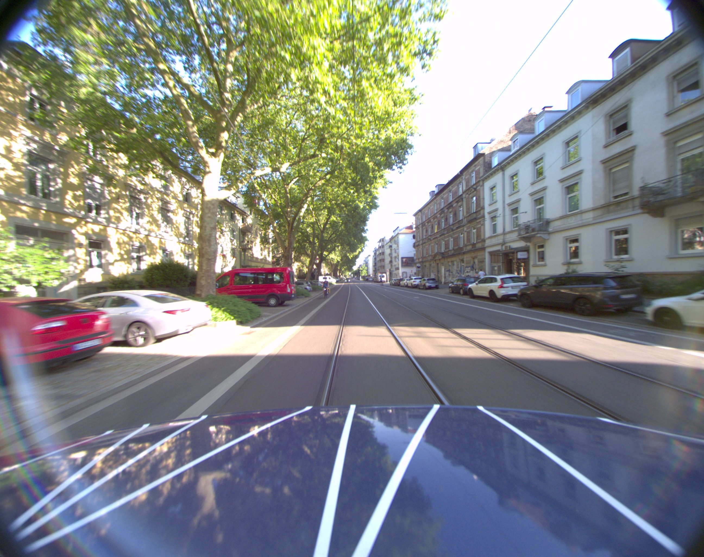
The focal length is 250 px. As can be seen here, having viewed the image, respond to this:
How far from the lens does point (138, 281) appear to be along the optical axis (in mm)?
19471

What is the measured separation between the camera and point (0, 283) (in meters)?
8.95

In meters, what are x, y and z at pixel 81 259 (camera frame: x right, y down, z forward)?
(-16.11, -1.29, 14.63)

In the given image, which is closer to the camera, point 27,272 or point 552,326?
point 552,326

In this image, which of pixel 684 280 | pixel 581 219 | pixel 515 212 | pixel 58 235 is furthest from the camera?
pixel 515 212

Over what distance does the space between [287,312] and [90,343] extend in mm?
9213

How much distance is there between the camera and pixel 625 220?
1389 cm

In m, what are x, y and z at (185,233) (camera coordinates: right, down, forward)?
(-17.42, -4.91, 25.68)

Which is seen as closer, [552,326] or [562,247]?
[552,326]

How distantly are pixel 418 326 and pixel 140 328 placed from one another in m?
7.74

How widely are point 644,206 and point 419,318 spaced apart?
42.8 feet

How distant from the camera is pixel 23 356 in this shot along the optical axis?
3957mm

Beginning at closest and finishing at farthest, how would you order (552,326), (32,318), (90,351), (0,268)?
(32,318) → (90,351) → (552,326) → (0,268)

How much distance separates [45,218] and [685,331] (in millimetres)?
26857

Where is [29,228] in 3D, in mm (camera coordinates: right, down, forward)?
(-16075, -2642, 12277)

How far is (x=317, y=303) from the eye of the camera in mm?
17963

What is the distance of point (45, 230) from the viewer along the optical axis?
42.6 ft

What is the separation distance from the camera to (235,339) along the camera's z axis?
25.6ft

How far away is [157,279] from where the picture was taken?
1742 centimetres

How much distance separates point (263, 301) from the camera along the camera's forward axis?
15.1 metres

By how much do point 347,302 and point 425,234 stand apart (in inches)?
1478

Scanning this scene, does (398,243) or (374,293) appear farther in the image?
(398,243)

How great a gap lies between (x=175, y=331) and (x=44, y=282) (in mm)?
8832
